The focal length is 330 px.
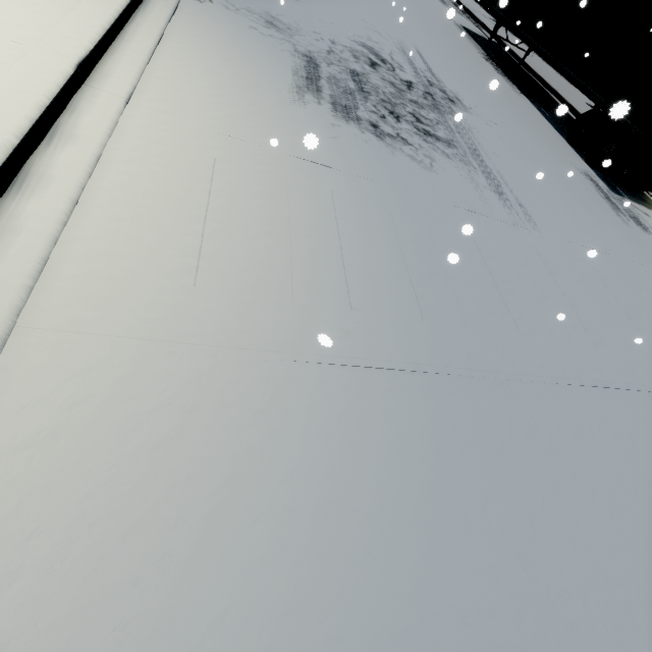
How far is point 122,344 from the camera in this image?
7.18ft

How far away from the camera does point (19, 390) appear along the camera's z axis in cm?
184

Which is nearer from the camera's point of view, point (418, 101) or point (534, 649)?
point (534, 649)

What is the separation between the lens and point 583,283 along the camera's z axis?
5.31 metres

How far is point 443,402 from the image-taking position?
2.90 metres

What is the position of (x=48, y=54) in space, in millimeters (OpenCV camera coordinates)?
(-2659, -2601, 3123)

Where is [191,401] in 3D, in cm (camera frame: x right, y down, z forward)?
(-88, 50, 214)

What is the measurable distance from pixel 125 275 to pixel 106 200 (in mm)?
850

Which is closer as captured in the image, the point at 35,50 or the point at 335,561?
the point at 335,561

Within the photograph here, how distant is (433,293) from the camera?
3.69 meters

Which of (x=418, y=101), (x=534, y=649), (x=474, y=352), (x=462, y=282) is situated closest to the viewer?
(x=534, y=649)

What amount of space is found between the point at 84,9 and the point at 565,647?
743cm

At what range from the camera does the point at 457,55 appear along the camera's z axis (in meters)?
12.5

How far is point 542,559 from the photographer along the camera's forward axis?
241 centimetres

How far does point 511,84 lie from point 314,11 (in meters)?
9.43

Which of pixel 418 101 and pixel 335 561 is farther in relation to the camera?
pixel 418 101

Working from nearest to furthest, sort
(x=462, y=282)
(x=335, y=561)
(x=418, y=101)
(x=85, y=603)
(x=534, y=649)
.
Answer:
1. (x=85, y=603)
2. (x=335, y=561)
3. (x=534, y=649)
4. (x=462, y=282)
5. (x=418, y=101)

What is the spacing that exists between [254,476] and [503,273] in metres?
4.20

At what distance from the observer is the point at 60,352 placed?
6.61ft

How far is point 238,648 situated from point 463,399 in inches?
93.5

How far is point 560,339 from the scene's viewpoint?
4121 millimetres

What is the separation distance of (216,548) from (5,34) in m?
4.86

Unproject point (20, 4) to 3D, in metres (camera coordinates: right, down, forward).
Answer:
(-3.24, -3.42, 3.46)
